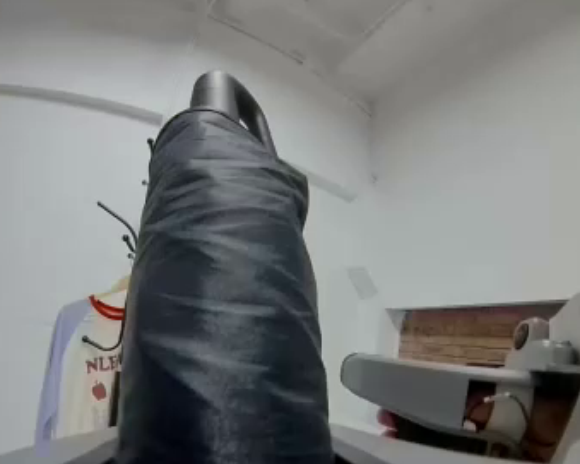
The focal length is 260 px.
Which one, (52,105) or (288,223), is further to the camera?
(52,105)

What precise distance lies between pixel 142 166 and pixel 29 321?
0.92 meters

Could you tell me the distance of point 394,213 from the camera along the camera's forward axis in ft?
6.01

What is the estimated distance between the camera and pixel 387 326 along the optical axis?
1.60 m

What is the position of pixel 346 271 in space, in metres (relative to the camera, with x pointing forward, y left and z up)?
(1.749, -0.381, -0.254)

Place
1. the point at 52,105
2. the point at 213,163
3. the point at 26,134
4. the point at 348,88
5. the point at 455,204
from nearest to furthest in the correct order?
the point at 213,163 < the point at 26,134 < the point at 52,105 < the point at 455,204 < the point at 348,88

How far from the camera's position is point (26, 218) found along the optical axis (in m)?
0.80

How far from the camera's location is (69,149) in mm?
1007

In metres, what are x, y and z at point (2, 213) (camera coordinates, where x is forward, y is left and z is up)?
(0.740, 1.264, 0.175)

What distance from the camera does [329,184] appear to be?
72.10 inches

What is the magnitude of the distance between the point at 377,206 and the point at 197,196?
6.616ft

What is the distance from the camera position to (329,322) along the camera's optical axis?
155.6 cm

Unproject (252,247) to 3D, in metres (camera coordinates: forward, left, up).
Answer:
(0.079, 0.011, -0.005)

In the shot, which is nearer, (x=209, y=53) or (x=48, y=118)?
(x=48, y=118)

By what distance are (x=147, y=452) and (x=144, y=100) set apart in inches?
64.78

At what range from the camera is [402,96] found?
6.974 feet

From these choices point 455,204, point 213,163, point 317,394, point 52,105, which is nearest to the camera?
point 317,394

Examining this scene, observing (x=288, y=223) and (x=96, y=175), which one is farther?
(x=96, y=175)

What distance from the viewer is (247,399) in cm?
5.5

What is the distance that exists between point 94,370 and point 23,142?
1.21 meters

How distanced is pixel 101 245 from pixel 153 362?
1.21m

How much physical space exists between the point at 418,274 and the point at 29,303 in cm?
202.9

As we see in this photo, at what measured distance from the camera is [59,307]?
0.77m
